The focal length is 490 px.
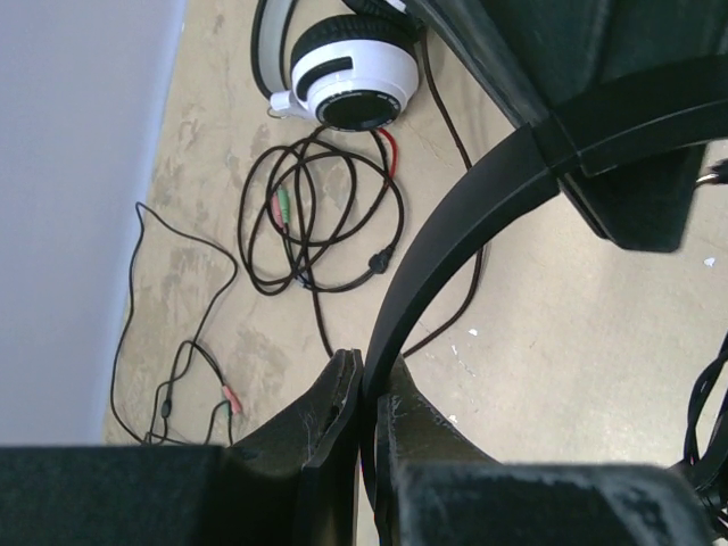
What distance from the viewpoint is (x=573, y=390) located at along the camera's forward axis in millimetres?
330

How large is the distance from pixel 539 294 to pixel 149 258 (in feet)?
1.608

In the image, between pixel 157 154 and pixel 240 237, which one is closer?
pixel 240 237

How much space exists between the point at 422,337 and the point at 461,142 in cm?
16.0

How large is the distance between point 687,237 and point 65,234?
64.5cm

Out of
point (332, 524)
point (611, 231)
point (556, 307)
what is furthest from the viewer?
point (556, 307)

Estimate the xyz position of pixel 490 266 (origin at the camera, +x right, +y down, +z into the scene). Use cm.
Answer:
(9.8, -0.5, 36.9)

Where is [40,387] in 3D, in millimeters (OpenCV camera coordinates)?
(-406, 144, 639)

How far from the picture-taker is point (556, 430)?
1.102 feet

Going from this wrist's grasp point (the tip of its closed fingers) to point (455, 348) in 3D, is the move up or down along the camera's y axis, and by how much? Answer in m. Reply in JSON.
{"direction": "down", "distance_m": 0.034}

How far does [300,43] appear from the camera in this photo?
1.183 ft

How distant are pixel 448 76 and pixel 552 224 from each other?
15.1cm

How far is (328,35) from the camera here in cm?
34.4

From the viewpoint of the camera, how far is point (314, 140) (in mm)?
470

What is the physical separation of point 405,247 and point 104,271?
17.53 inches

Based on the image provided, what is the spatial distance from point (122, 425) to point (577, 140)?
0.719 m

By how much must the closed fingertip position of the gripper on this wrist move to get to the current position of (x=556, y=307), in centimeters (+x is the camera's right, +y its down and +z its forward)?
(13.5, -0.2, 19.1)

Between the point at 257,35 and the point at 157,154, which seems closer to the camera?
the point at 257,35

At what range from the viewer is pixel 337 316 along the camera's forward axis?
0.454 m

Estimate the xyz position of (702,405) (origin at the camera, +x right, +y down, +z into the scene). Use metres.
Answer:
(0.207, 0.081, 0.281)

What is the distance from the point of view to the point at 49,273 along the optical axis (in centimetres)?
60.7

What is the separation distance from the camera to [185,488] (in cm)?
3.2

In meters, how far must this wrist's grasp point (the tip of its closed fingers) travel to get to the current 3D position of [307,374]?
0.338

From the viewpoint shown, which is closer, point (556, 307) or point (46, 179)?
point (556, 307)

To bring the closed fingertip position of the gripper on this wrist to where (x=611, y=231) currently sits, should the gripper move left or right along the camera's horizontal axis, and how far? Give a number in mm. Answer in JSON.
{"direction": "right", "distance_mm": 46}

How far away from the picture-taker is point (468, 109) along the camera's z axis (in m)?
0.384

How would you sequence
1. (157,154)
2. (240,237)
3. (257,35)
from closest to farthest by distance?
(257,35), (240,237), (157,154)
